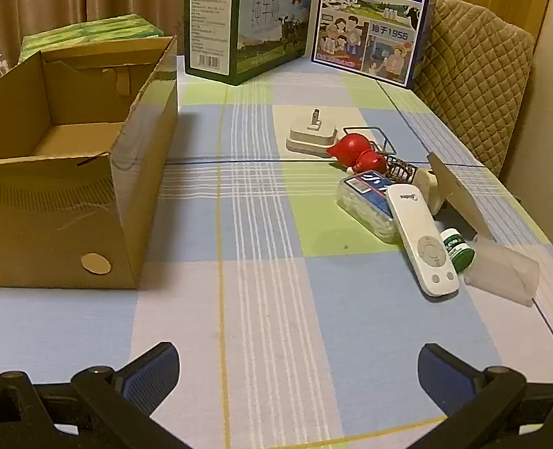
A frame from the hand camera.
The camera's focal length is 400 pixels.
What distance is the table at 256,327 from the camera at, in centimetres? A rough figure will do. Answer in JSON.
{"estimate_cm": 30}
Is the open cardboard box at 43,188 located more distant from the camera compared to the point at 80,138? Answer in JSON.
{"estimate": false}
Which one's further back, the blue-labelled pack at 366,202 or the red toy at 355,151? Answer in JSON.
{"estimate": "red toy"}
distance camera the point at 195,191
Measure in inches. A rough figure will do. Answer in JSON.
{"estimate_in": 17}
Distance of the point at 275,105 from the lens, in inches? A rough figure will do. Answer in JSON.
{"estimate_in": 25}
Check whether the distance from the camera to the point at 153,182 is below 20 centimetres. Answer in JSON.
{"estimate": false}
